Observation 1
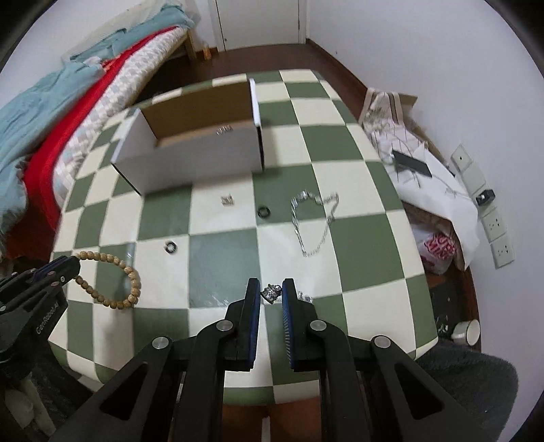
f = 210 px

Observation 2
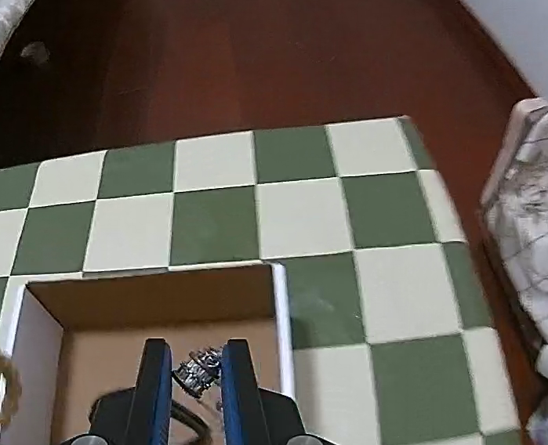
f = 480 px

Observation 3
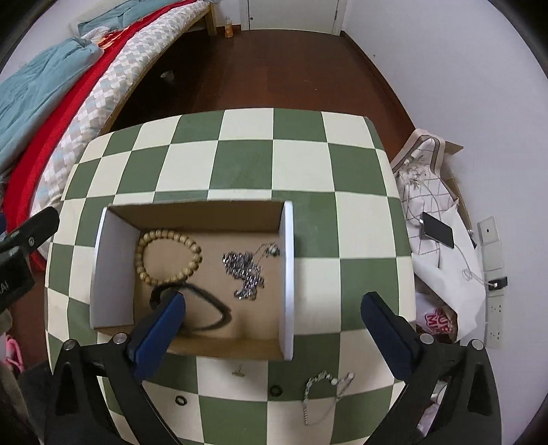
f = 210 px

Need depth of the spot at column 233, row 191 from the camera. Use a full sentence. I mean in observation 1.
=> Measured from the camera, the spot at column 233, row 191 is 9.4 in away.
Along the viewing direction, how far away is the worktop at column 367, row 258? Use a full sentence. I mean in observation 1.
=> The distance from the camera to the worktop at column 367, row 258 is 7.8 in.
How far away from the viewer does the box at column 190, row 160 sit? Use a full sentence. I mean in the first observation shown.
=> The distance between the lens and the box at column 190, row 160 is 8.4 in.
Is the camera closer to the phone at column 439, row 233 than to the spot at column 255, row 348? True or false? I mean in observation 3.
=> false
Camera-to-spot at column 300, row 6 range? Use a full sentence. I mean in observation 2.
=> The spot at column 300, row 6 has a depth from the camera of 57.8 in.
